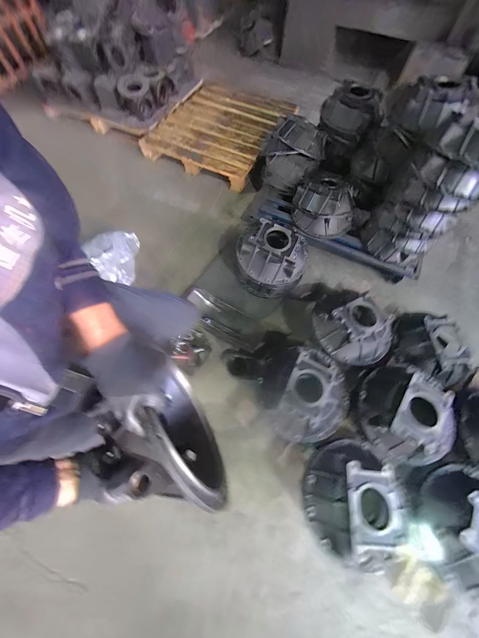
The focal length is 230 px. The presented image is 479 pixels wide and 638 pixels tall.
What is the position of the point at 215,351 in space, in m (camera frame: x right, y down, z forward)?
(-0.118, 0.169, 1.233)

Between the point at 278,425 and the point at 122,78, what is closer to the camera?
the point at 278,425

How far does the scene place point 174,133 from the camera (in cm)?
203.9

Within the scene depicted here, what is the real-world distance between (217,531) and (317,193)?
177.8cm

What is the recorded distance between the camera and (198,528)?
3.200 feet

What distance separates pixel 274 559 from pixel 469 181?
1.692 metres

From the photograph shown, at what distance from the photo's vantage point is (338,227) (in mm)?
1346

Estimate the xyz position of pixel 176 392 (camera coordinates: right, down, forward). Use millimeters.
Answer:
(-170, 203, 651)

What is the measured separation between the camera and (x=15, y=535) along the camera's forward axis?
0.957 m

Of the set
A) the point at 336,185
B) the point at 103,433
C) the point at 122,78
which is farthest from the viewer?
the point at 122,78

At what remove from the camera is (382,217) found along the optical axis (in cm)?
119.9

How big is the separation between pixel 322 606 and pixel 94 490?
1.074m

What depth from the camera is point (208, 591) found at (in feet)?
2.851

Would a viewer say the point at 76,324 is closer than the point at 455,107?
Yes

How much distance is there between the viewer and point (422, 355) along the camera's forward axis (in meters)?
1.019

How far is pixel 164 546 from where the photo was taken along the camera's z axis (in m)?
0.934

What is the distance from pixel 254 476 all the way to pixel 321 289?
1080mm

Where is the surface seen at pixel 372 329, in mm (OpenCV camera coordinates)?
(593, 46, 971)

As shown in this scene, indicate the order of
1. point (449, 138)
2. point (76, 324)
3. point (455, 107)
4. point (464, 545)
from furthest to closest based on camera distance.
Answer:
point (455, 107) → point (449, 138) → point (464, 545) → point (76, 324)

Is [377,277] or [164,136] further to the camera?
[164,136]

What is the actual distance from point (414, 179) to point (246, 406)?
4.157ft

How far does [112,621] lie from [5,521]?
94.1 cm

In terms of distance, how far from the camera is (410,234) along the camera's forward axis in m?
1.123
